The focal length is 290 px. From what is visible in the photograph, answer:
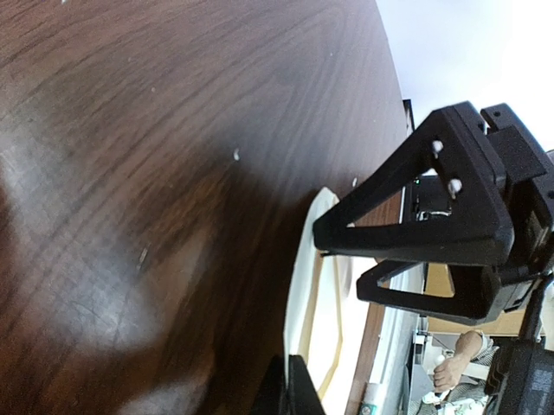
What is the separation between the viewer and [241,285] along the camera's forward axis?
0.302ft

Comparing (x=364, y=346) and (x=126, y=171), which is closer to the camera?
(x=126, y=171)

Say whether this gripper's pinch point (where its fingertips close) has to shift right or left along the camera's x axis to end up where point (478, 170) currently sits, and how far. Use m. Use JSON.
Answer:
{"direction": "right", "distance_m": 0.062}

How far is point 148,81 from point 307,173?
86 mm

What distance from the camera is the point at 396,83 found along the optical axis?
434 mm

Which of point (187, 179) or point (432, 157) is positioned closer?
point (187, 179)

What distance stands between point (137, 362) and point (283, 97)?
4.30 inches

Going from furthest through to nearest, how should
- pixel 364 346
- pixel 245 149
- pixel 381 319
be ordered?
pixel 381 319, pixel 364 346, pixel 245 149

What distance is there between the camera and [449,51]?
42.2 cm

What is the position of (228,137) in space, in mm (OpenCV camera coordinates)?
(-18, -24, 87)

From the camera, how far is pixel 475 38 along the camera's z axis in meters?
0.38

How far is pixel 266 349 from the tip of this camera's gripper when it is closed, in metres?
0.01

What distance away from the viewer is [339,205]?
0.12m

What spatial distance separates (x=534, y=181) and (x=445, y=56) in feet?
1.68

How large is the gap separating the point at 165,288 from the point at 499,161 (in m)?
0.11

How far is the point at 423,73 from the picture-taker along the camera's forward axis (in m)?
0.48

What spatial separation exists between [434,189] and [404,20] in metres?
0.30

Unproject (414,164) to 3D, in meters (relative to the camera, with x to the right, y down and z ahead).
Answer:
(0.053, -0.021, 0.111)

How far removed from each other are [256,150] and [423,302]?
0.12 m

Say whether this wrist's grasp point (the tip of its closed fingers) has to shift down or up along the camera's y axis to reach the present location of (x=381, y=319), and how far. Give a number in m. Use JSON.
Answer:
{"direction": "down", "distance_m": 0.058}

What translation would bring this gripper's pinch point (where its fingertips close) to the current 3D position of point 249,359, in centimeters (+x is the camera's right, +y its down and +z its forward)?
(-1.4, -0.2, 0.2)

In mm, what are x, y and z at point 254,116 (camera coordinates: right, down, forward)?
(-11, -35, 99)

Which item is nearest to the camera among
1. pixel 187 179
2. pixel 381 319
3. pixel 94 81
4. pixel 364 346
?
pixel 94 81

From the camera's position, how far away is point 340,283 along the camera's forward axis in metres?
0.17

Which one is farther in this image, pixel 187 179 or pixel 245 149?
pixel 245 149

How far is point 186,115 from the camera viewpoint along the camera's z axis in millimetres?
72

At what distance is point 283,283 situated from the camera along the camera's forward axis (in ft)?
0.38
